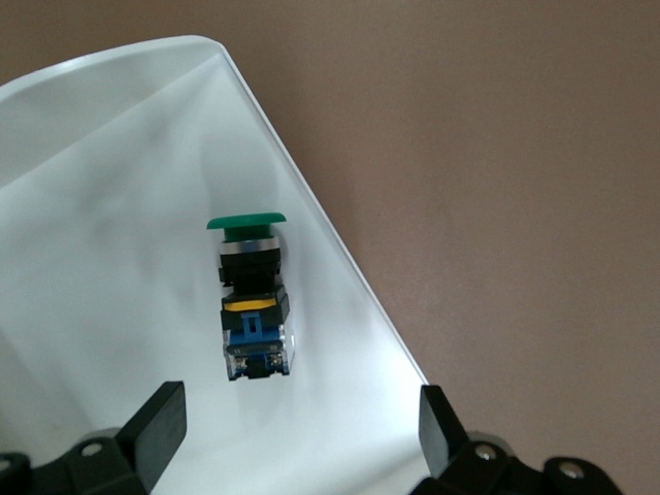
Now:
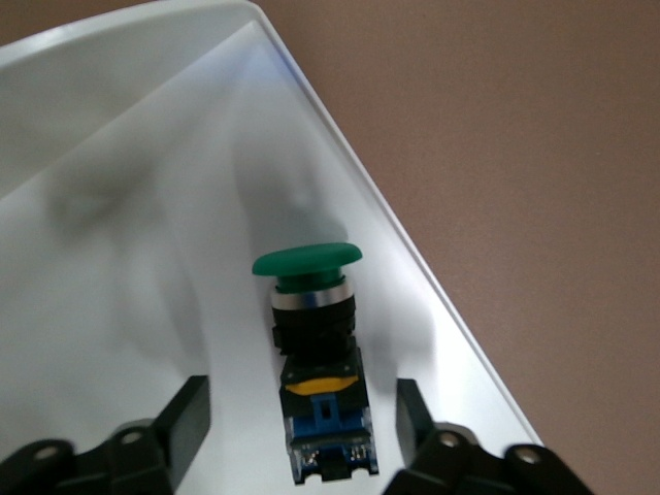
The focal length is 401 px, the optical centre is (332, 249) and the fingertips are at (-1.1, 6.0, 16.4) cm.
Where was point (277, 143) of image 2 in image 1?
[232, 142]
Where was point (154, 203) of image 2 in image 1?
[133, 186]
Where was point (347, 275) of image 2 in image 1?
[275, 234]
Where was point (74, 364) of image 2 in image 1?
[65, 302]
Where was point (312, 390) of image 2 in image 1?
[241, 308]
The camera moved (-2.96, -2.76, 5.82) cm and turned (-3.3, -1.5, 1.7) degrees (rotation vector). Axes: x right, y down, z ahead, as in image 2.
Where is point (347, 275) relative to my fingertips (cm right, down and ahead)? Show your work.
In image 1: (275, 234)
Lens distortion: small
Corrected for the turn = (275, 234) rotated by (3.3, 1.5, -1.7) degrees = (285, 212)
Disparity in y = 212 − 275 = -63 px
Pixels from centre = 212 − 249 = -37 px
Depth = (focal length × move down − pixels from centre × move ahead) / disparity = (401 × (-2.76) − (-37) × 5.82) / (-63) = (-1106.76 − (-215.34)) / (-63) = -891.42 / (-63) = 14.1 cm
Right of the camera = (x − centre x) × depth / focal length = (347 − 332) × 14.1 / 401 = 0.5 cm
Down from the camera = (y − centre y) × depth / focal length = (275 − 249) × 14.1 / 401 = 0.9 cm
From the fingertips = (right, down, depth) − fingertips = (0.5, 0.9, 14.1) − (-1.1, 6.0, 16.4) = (1.6, -5.1, -2.3) cm
Between the fingers? no
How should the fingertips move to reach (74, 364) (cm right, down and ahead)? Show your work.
In image 1: (65, 302)
Lens distortion: small
Corrected for the turn = (65, 302) rotated by (3.3, 1.5, -1.7) degrees = (83, 286)
Disparity in y = 286 − 364 = -78 px
Pixels from centre = 286 − 249 = 37 px
Depth = (focal length × move down − pixels from centre × move ahead) / disparity = (401 × (-2.76) − 37 × 5.82) / (-78) = (-1106.76 − 215.34) / (-78) = -1322.1 / (-78) = 16.9 cm
Right of the camera = (x − centre x) × depth / focal length = (74 − 332) × 16.9 / 401 = -10.9 cm
Down from the camera = (y − centre y) × depth / focal length = (364 − 249) × 16.9 / 401 = 4.8 cm
From the fingertips = (right, down, depth) − fingertips = (-10.9, 4.8, 16.9) − (-1.1, 6.0, 16.4) = (-9.8, -1.2, 0.5) cm
Between the fingers? no
